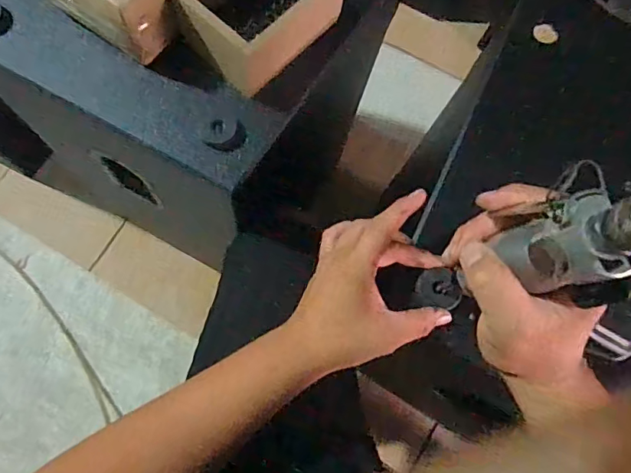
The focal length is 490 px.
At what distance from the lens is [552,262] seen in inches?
9.63

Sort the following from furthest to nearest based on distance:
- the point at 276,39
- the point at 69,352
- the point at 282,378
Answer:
1. the point at 69,352
2. the point at 276,39
3. the point at 282,378

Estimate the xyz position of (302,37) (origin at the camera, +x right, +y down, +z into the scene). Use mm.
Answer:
(-14, -201, 477)

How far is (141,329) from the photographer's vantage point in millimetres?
1059

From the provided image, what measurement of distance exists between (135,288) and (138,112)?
64.5 centimetres

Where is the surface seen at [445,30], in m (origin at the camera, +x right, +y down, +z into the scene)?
(0.351, -0.568, 1.335)

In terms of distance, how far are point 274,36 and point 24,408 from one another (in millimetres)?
946

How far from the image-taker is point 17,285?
1.053 metres

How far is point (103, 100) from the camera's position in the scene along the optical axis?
525 mm

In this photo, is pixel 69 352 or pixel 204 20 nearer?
pixel 204 20

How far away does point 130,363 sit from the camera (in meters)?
1.044

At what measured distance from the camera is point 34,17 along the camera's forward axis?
48.3 cm

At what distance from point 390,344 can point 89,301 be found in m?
0.855

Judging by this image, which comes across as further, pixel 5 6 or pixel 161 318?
pixel 161 318

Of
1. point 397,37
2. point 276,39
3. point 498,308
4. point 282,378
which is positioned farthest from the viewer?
point 397,37

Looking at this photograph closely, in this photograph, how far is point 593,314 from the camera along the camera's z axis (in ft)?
0.972

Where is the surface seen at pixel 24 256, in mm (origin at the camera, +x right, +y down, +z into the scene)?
(-666, 46, 1073)

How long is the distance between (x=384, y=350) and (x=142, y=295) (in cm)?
78.8

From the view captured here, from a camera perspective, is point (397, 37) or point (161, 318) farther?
point (397, 37)

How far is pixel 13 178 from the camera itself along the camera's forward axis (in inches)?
42.53

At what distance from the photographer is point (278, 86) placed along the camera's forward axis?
1.668 feet

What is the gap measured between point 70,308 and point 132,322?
0.139 metres

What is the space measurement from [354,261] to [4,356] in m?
0.936
